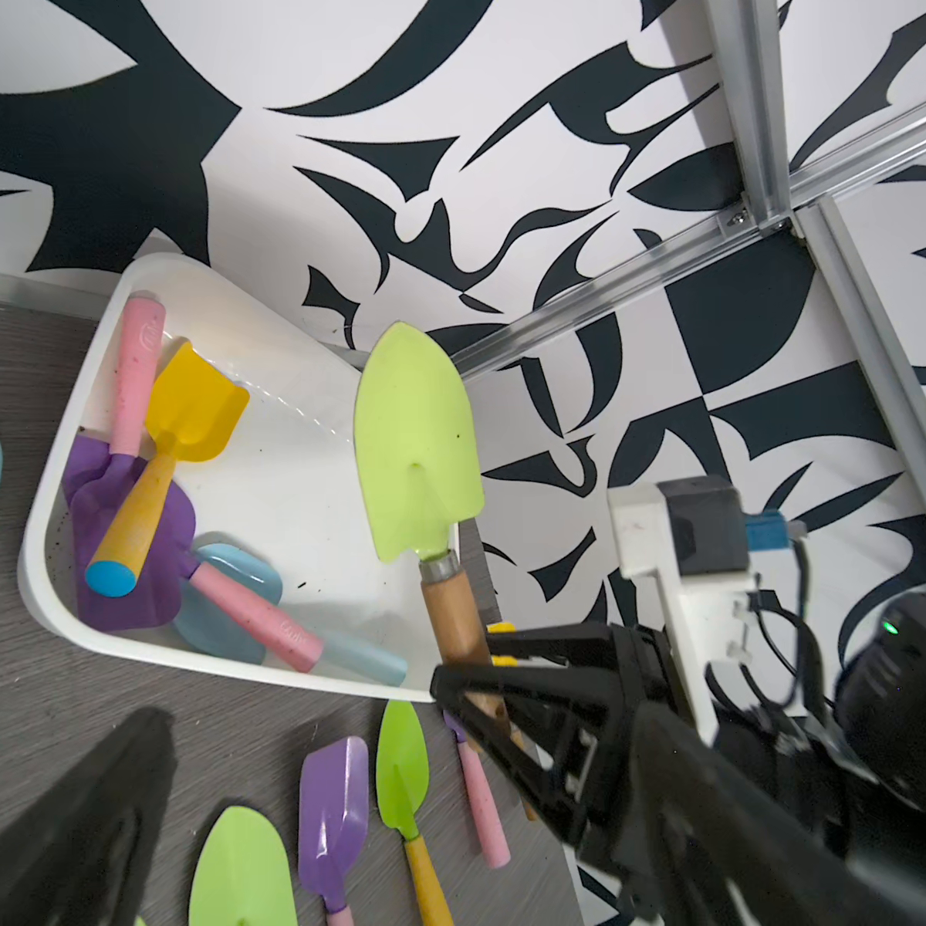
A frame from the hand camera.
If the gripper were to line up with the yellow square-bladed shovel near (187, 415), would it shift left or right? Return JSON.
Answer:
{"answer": "left"}
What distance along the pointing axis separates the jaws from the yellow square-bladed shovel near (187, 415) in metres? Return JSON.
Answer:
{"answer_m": 0.288}
